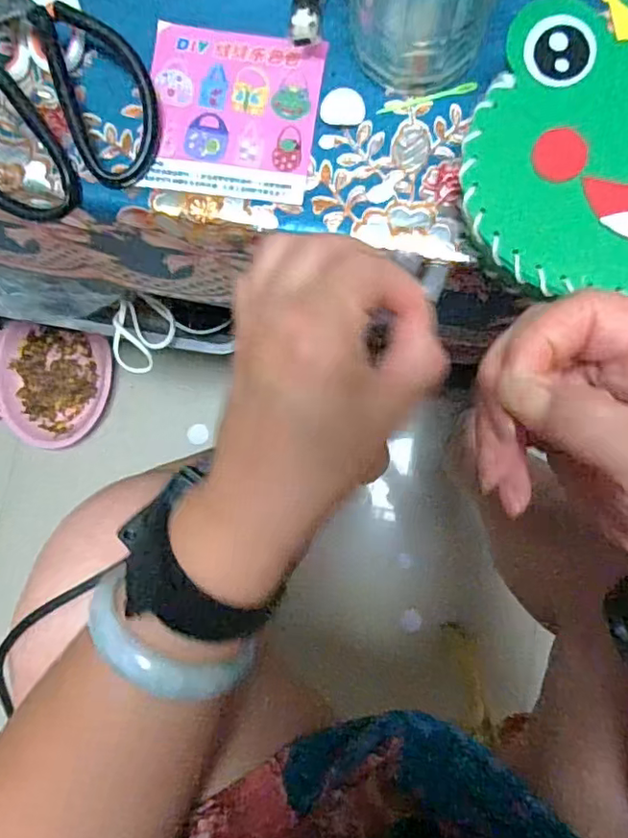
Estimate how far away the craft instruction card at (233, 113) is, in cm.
30.7
